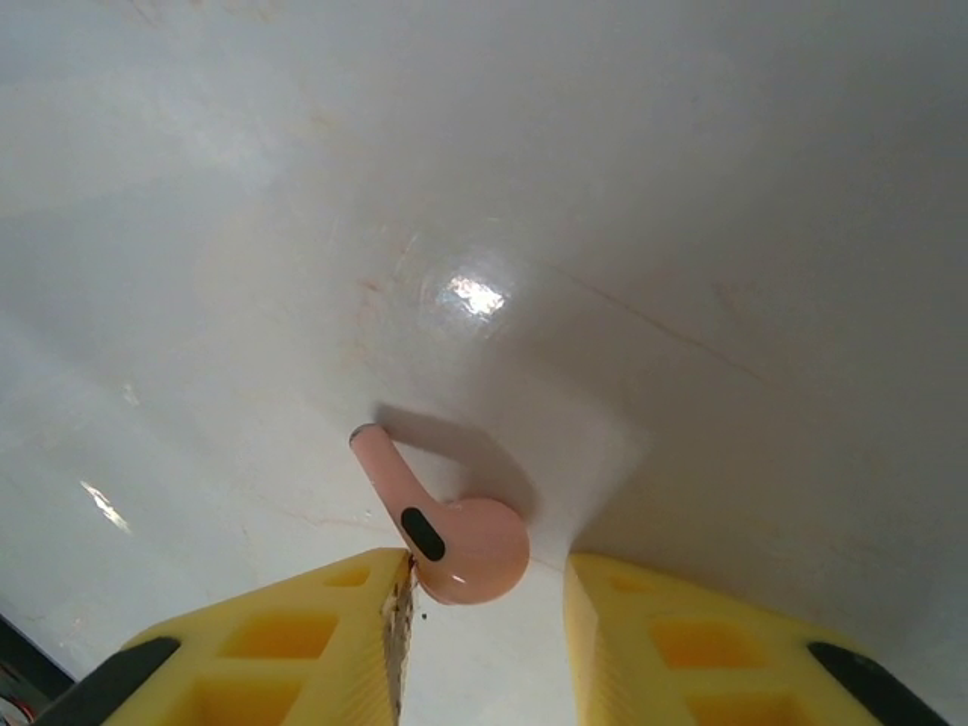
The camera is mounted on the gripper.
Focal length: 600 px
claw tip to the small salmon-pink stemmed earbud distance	0.014 metres
